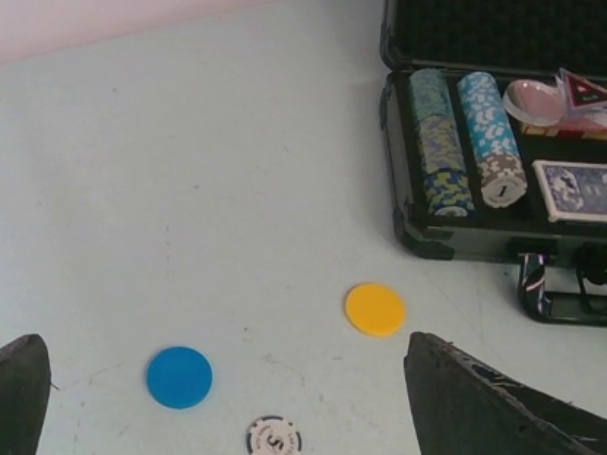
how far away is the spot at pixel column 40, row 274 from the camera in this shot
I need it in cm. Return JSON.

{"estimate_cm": 50.6}

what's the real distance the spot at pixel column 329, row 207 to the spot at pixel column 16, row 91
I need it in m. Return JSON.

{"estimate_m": 0.347}

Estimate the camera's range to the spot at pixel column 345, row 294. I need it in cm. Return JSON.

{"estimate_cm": 54.2}

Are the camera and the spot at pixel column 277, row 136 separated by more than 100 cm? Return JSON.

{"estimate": false}

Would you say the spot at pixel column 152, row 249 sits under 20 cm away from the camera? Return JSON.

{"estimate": false}

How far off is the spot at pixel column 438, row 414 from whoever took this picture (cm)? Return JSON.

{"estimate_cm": 12.7}

